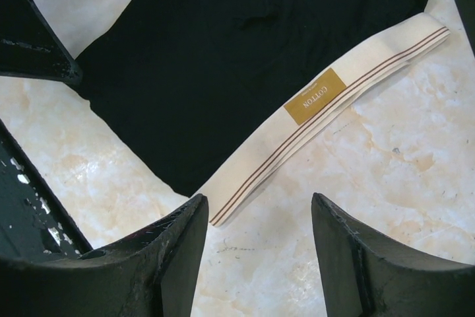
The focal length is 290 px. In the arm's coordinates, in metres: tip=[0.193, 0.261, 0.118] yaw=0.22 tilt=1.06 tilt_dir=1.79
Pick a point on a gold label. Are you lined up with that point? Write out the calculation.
Gold label: pixel (318, 94)
Where the gripper would land if lowered vertically: (260, 207)
Error right in the picture ≈ 0.053 m
Error up in the picture ≈ 0.102 m
Picture right, in the arm's axes = (cos(yaw), sin(yaw)) = (cos(0.22), sin(0.22)) = (0.976, 0.218)
Picture up, in the arm's axes = (-sin(yaw), cos(yaw)) = (-0.218, 0.976)
Move = error right × picture right + error up × picture up = 0.053 × (0.976, 0.218) + 0.102 × (-0.218, 0.976) = (0.029, 0.111) m
Goal = tip + move = (0.193, 0.261) + (0.029, 0.111) = (0.222, 0.372) m
Distance to move = √(0.029² + 0.111²) = 0.115 m
Lined up (within 0.02 m)? 0.115 ≥ 0.02, so no
